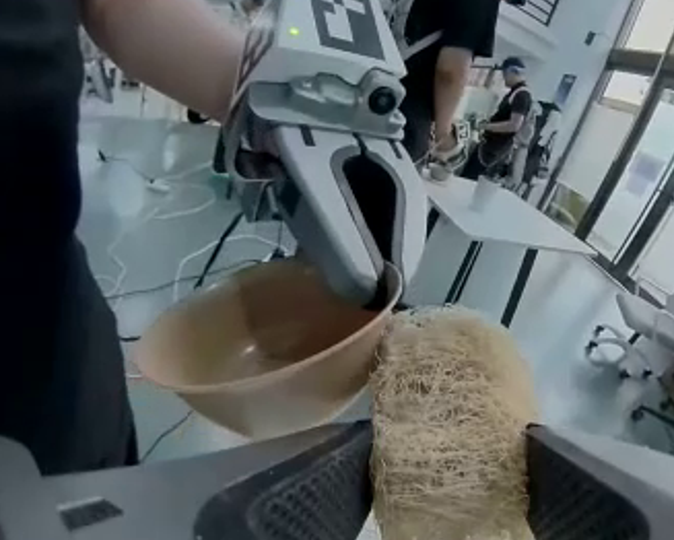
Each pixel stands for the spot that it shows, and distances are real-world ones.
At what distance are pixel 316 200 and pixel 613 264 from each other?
382.8 cm

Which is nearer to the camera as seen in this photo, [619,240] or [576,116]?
[619,240]

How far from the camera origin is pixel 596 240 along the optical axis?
9.073 ft

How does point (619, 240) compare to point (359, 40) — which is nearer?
point (359, 40)

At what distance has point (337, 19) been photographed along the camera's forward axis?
0.15 m

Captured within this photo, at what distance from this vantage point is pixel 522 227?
3.164 feet

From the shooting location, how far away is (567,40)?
9.243 ft

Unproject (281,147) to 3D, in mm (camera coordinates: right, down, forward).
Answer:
(-29, -59, 154)

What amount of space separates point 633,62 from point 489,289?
11.561ft

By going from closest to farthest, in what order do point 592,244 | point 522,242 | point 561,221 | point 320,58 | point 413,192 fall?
point 320,58
point 413,192
point 522,242
point 592,244
point 561,221

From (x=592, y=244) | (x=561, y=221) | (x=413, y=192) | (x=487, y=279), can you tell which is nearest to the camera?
(x=413, y=192)

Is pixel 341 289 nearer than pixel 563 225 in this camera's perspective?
Yes

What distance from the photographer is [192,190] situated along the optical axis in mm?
2386

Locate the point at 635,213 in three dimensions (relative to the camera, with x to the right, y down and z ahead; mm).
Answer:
(3096, -644, 2243)

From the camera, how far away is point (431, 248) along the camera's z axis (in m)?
2.39

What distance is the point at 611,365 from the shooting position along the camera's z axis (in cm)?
142.0

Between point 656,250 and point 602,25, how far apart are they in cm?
300.3

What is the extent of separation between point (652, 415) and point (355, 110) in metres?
2.02

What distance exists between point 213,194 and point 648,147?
166.76 inches

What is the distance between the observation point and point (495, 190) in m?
0.93

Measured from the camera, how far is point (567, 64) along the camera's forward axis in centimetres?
284.5

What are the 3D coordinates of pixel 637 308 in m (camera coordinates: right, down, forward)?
(1.818, 0.253, 1.307)

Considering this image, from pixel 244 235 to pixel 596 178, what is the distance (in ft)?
12.52
